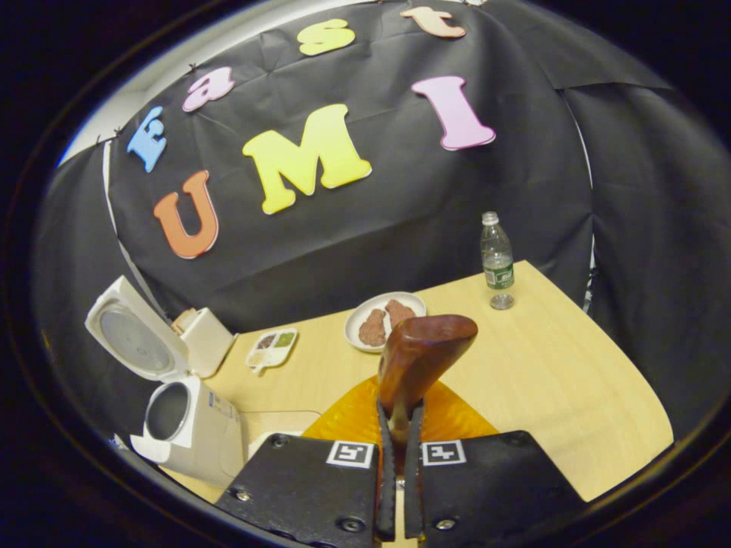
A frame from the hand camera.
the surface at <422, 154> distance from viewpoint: 59.6 cm
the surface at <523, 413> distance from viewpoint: 23.8 cm
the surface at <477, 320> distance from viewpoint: 46.1 cm
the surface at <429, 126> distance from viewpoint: 56.1 cm
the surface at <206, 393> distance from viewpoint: 33.8 cm
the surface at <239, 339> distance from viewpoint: 75.9 cm
